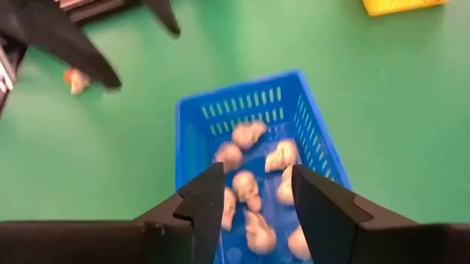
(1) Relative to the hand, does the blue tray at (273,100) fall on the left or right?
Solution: right
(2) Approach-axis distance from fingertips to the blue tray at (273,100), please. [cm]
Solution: ~11.7 cm
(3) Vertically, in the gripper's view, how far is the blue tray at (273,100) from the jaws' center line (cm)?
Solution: up: 0.8 cm
